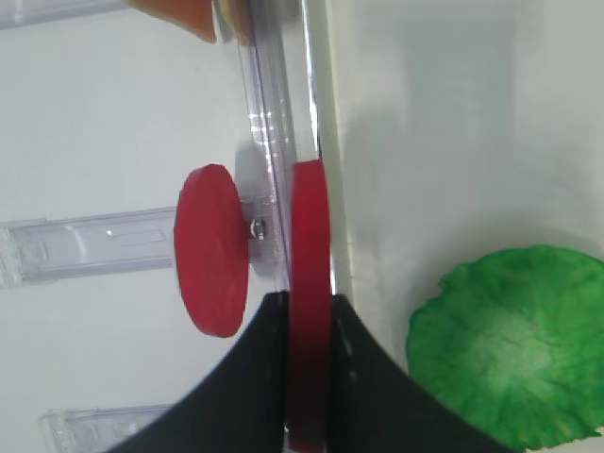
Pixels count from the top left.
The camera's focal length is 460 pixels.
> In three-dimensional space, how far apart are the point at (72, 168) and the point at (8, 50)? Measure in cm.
6.9 cm
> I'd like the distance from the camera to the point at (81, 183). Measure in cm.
26.3 cm
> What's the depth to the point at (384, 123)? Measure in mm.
238 mm
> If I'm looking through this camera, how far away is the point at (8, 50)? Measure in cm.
24.8 cm
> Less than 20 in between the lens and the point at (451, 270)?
yes
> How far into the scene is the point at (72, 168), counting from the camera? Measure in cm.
26.1 cm
